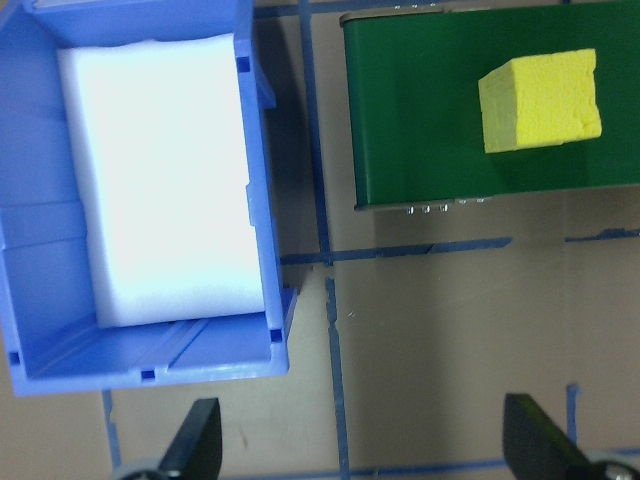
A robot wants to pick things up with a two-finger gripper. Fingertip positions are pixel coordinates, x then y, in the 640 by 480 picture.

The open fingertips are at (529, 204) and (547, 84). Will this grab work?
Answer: No

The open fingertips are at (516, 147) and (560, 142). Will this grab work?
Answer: No

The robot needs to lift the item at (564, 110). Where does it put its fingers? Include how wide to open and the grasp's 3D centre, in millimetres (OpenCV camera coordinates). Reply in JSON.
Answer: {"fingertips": [[512, 53], [558, 158]], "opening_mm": 84, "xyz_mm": [157, -99, 342]}

